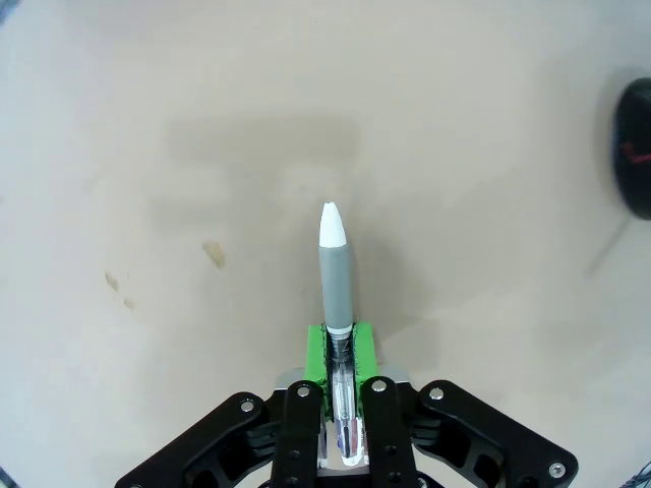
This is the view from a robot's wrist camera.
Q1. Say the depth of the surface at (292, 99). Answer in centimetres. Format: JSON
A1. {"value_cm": 14.0}

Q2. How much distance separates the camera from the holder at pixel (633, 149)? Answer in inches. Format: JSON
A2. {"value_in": 5.1}

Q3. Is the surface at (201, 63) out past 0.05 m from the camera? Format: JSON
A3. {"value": true}

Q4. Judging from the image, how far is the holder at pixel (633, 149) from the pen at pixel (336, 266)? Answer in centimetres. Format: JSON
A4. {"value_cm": 15.6}

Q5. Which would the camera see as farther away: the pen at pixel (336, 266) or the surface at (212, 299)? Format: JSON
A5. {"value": "surface at (212, 299)"}

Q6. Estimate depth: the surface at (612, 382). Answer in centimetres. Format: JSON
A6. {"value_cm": 18.1}

